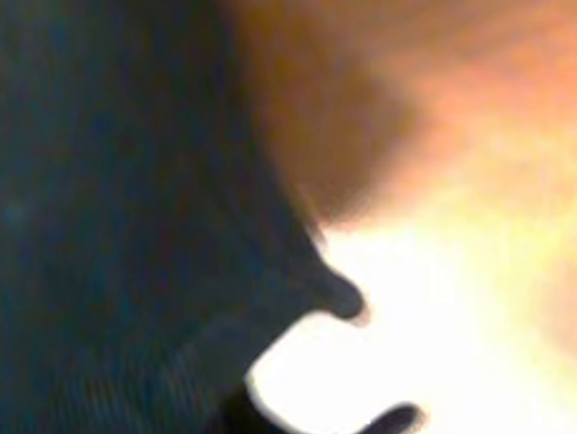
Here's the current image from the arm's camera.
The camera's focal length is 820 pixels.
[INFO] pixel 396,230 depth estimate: 165 mm
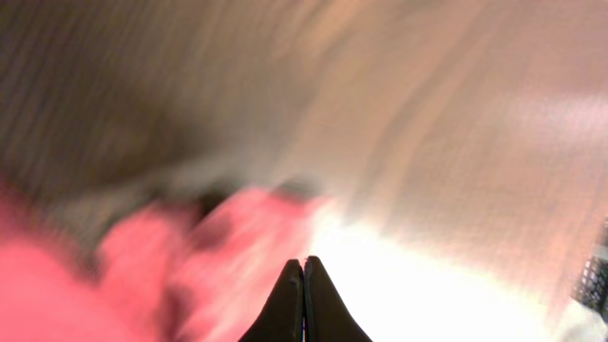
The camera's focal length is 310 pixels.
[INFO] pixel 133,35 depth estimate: 131 mm
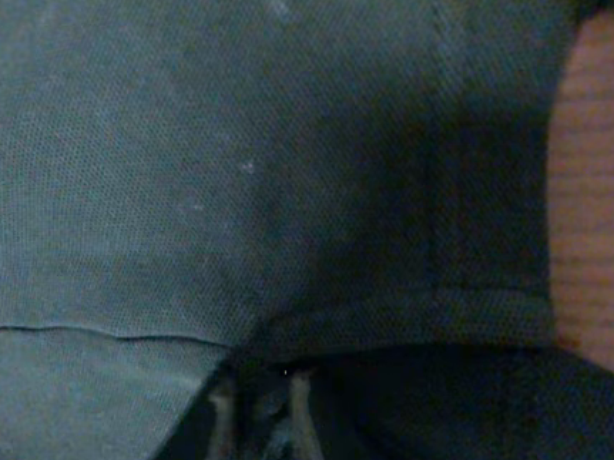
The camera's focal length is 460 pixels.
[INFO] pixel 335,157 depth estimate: 95 mm
